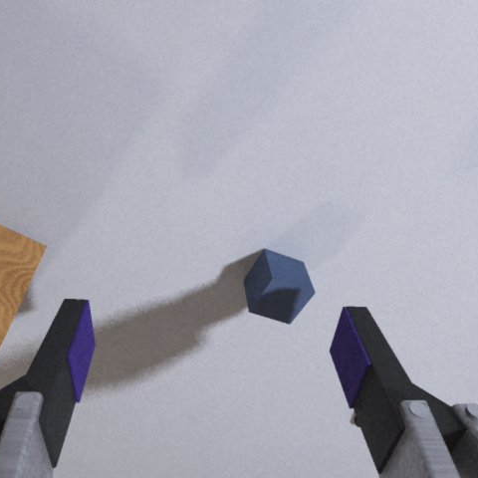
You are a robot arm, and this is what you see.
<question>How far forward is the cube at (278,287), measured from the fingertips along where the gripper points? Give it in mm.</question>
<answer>About 21 mm</answer>
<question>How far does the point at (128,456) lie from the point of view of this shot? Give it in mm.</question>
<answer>About 276 mm</answer>
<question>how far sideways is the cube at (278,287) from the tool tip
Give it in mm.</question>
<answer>Right: 26 mm</answer>
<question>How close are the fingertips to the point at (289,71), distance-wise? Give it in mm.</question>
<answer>About 91 mm</answer>
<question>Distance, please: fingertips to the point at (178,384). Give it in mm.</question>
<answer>About 101 mm</answer>
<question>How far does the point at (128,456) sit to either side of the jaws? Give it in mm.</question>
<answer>Left: 53 mm</answer>
